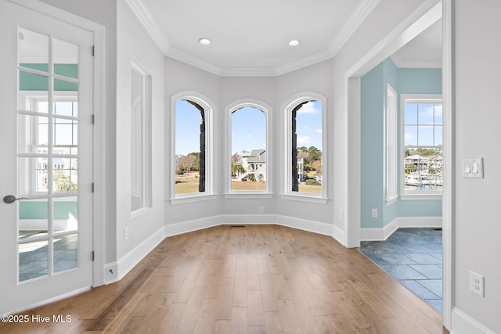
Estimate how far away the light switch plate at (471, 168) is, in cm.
175.4
